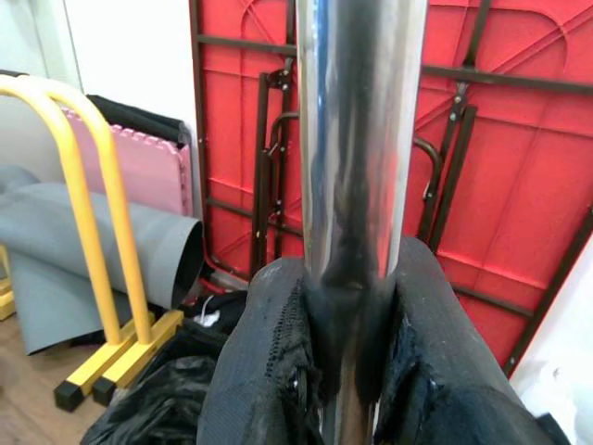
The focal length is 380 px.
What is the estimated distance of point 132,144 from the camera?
3.784 feet

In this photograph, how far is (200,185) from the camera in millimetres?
1070

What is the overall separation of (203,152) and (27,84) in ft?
1.322

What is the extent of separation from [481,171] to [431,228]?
0.141 metres

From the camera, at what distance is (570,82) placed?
1.944 feet

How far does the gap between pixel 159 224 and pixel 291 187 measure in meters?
0.396

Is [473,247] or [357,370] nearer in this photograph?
[357,370]

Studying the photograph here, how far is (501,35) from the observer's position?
0.610 meters

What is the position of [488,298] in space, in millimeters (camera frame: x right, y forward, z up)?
(408, 797, -170)

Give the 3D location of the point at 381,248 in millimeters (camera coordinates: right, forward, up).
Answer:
(14, 64, -5)

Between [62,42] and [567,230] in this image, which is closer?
[567,230]

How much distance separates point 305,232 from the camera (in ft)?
0.227

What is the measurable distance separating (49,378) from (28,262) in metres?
0.329

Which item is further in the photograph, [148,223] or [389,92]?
[148,223]

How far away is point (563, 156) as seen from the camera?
2.093 ft

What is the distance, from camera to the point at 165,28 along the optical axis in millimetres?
1039

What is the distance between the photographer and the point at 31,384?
40.61 inches
